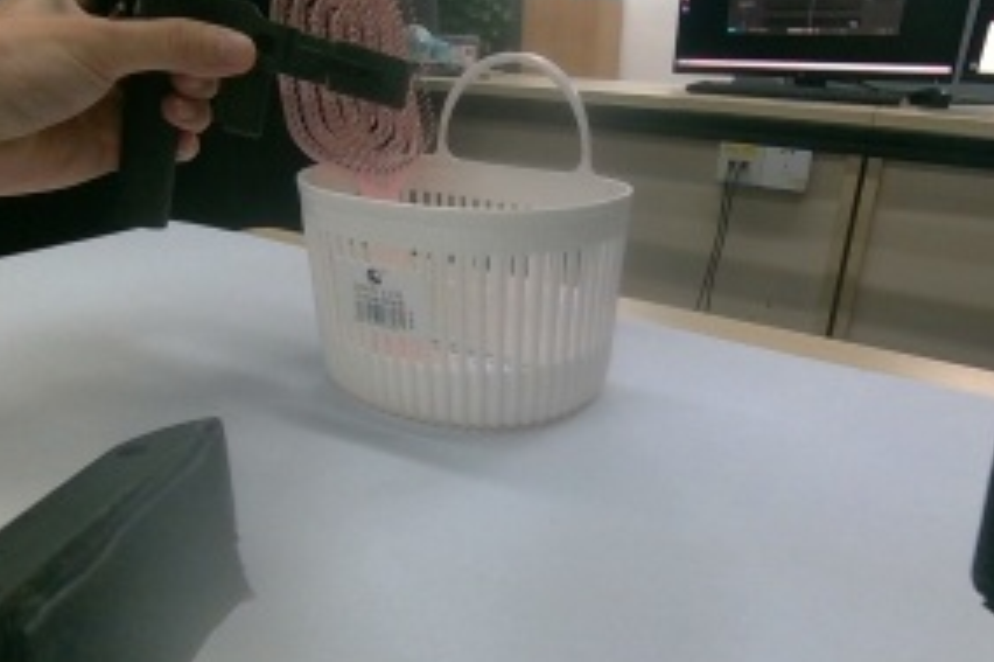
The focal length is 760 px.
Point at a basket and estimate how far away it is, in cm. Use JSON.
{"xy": [467, 267], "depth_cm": 30.8}
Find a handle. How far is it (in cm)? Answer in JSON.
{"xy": [516, 57], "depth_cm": 36.9}
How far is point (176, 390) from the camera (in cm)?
37.2
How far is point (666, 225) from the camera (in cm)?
157.4
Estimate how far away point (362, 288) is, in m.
0.326
